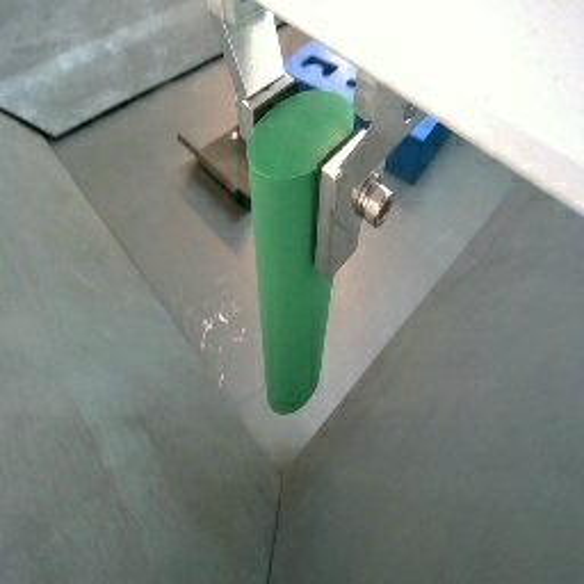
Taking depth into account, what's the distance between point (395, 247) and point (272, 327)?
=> The direct distance between point (395, 247) and point (272, 327) works out to 27.0 centimeters.
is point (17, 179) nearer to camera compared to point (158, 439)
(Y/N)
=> N
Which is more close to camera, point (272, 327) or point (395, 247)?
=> Of point (272, 327) and point (395, 247), nearest the camera position is point (272, 327).
